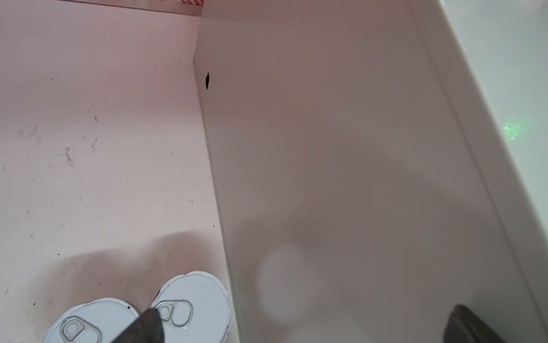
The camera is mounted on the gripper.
Would you say pixel (438,300) sits under 25 centimetres away from the camera?
Answer: yes
Which object, pixel (183,271) or pixel (445,134), has more distance to the camera?
Answer: Farther: pixel (183,271)
What's the distance to pixel (457,130) from the camera position?
Answer: Roughly 8.9 centimetres.
Please compute the straight-line distance between pixel (443,109) and pixel (497,224).
Answer: Best guess: 3.5 centimetres.
